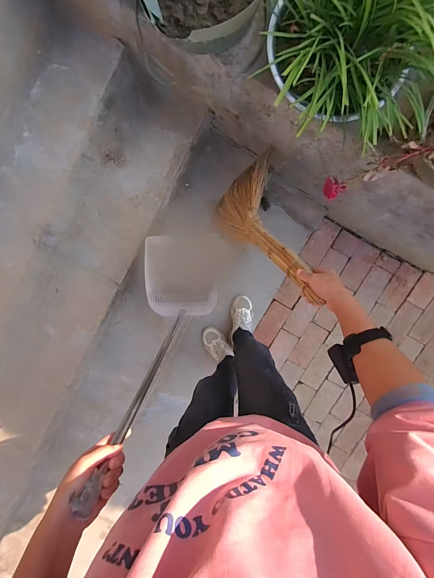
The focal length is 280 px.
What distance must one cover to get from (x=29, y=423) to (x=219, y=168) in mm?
1372

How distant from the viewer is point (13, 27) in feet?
2.583

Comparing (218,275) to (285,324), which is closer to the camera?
(218,275)

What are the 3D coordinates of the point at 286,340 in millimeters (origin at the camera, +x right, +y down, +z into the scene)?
(353, 262, 1421)

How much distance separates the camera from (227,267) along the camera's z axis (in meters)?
1.268

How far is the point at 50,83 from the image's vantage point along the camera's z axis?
89.9 cm

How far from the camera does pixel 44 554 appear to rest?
34.4 centimetres

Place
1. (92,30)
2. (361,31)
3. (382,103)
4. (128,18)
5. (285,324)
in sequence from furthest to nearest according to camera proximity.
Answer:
(285,324) > (92,30) > (128,18) > (382,103) > (361,31)

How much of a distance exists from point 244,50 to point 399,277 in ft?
3.892

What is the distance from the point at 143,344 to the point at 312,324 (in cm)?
82.5

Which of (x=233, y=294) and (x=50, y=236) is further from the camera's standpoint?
(x=233, y=294)

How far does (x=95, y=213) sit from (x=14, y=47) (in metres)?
0.493

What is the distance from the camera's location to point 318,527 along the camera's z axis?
215 millimetres

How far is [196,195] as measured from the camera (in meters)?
1.171

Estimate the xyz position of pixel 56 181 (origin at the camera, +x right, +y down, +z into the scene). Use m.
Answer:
(-0.550, -0.371, 0.964)

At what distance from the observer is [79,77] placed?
36.11 inches

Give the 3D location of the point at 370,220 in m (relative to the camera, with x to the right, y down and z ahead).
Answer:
(0.626, -0.282, 1.149)

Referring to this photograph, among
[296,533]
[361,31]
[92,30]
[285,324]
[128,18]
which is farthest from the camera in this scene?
[285,324]

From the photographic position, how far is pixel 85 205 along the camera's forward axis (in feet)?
3.357

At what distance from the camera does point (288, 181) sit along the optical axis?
121.2cm

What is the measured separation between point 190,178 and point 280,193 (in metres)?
0.415

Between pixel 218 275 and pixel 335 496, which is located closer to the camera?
pixel 335 496

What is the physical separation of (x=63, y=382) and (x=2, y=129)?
936mm
